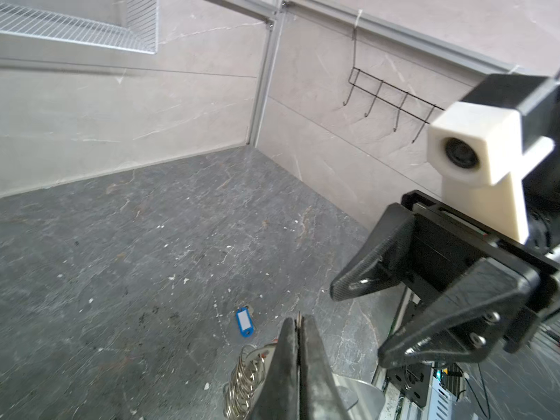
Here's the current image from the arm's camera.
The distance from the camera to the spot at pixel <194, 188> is 66 centimetres.
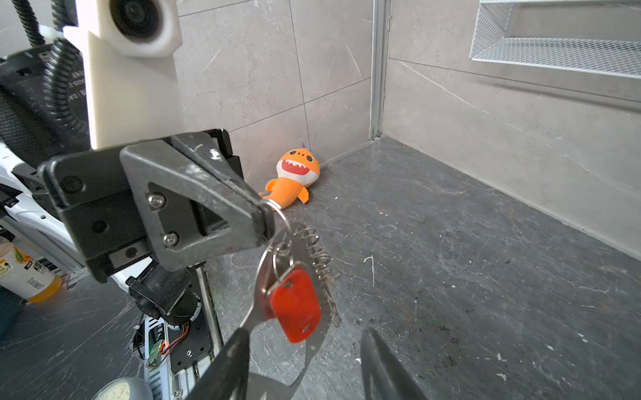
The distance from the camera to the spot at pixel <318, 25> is 66 centimetres.
